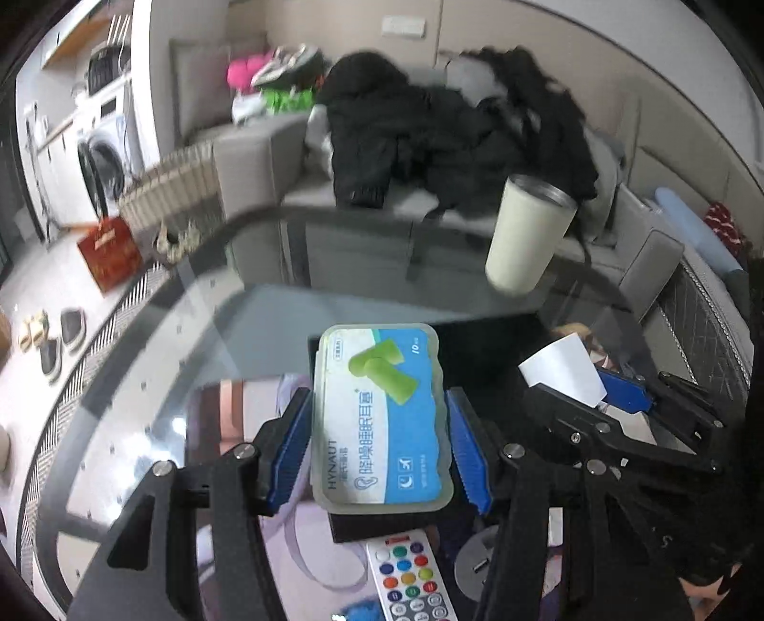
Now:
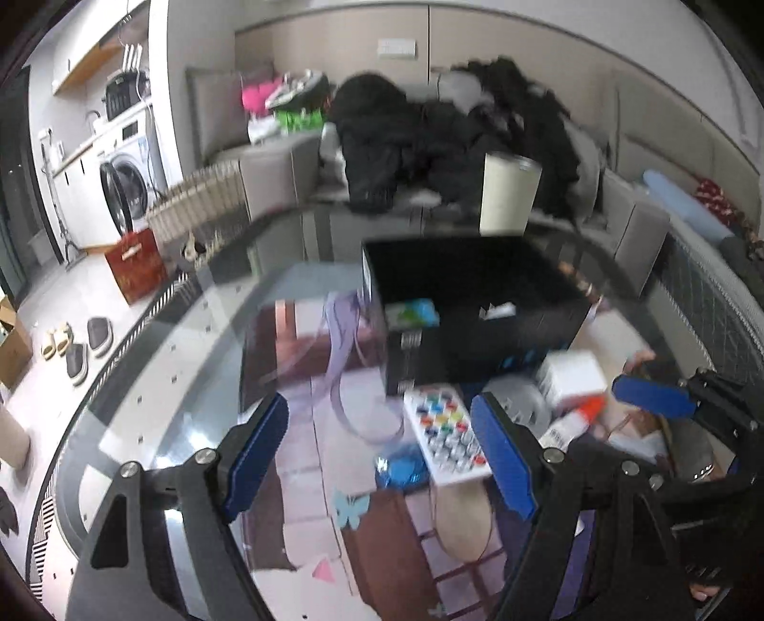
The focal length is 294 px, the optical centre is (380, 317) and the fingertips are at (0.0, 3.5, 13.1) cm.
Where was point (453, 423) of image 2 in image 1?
[420, 585]
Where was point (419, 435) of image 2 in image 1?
[381, 597]
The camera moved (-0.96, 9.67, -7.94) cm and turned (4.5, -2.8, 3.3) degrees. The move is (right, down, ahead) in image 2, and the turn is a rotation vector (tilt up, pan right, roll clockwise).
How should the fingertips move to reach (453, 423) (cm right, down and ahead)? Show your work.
In image 1: (420, 585)
Lens distortion: too large to triangulate
Depth by eye ≈ 18.5 cm
Right of the camera ≈ 4.9 cm
Down from the camera ≈ 7.1 cm
From the fingertips = (right, down, depth) − fingertips = (4.9, 7.1, 18.5) − (0.0, 3.5, 13.1) = (4.9, 3.6, 5.4) cm
Between the fingers? no
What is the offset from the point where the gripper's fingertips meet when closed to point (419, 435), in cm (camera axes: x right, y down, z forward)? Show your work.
In image 1: (381, 597)
Lens distortion: too large to triangulate
Depth by eye ≈ 17.8 cm
Right of the camera ≈ 2.5 cm
Down from the camera ≈ 7.6 cm
From the fingertips = (right, down, depth) − fingertips = (2.5, 7.6, 17.8) − (0.0, 3.5, 13.1) = (2.5, 4.1, 4.7) cm
Between the fingers? no
